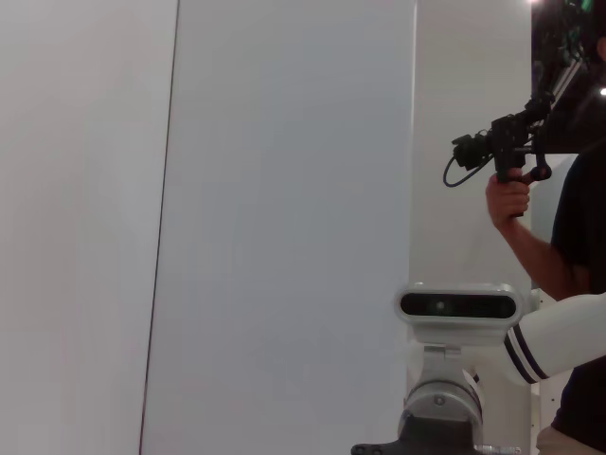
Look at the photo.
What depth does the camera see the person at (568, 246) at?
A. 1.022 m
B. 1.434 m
A.
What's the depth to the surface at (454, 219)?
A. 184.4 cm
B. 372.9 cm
A.
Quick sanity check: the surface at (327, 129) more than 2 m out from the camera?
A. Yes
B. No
B.
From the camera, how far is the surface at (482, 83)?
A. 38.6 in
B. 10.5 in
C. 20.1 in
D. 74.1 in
D.
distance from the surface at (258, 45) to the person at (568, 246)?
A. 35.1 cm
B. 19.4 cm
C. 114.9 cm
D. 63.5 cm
D.
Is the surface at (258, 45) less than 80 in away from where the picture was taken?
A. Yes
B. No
A.
